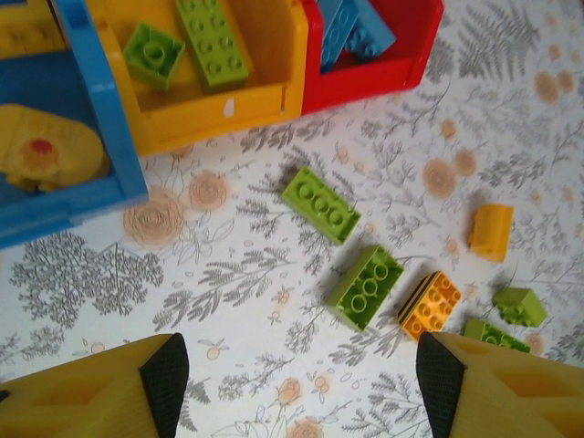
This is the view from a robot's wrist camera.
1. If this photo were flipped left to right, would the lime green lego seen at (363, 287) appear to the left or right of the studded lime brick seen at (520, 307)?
right
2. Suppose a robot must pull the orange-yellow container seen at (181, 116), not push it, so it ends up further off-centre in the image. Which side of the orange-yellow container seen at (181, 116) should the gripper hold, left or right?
left
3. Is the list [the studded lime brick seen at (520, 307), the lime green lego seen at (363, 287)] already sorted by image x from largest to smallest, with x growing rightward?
yes
